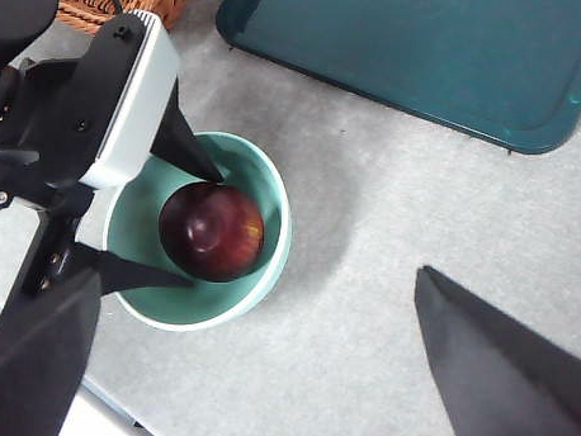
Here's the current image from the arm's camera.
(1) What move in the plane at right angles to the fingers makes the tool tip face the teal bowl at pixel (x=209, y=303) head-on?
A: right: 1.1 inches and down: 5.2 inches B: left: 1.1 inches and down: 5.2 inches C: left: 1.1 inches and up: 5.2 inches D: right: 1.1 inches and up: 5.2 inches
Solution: B
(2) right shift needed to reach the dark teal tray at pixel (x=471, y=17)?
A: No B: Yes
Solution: B
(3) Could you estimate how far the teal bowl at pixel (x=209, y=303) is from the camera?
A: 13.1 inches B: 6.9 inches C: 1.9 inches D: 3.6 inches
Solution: A
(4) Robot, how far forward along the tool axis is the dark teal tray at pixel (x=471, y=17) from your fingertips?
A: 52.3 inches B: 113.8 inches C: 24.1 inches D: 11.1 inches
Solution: D
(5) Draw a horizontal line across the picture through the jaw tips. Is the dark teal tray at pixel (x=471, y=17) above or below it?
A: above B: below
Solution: A
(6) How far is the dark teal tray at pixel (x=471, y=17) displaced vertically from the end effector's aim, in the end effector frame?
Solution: Up: 0.6 inches.
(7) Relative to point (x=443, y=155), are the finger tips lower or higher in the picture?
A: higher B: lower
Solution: B
